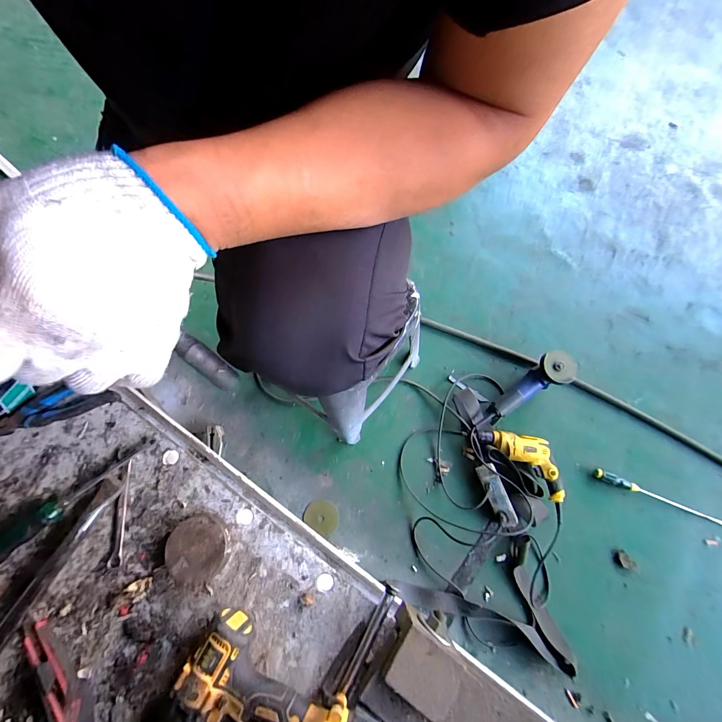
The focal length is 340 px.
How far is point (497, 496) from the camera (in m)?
0.947
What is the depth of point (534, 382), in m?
1.010
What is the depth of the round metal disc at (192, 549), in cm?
47.1
